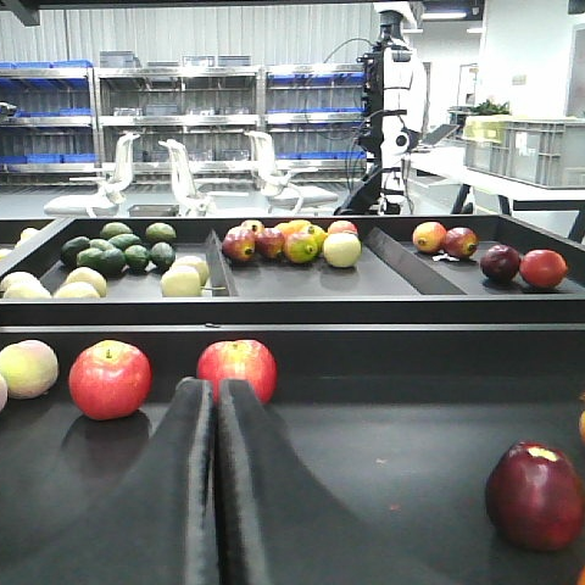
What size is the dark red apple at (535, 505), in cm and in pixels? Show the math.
Real size ≈ 8.6 cm
Edge pixels: (535, 443), (535, 550)
Apparent size = 550 - 443 = 107 px
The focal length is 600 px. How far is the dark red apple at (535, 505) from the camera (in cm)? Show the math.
Depth = focal length × real size / apparent size = 600 × 8.6 / 107 = 48.2 cm
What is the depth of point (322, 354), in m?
0.851
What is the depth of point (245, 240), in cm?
141.4
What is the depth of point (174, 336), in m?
0.842
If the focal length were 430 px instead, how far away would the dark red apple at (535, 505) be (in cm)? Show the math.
Depth = focal length × real size / apparent size = 430 × 8.6 / 107 = 34.6 cm
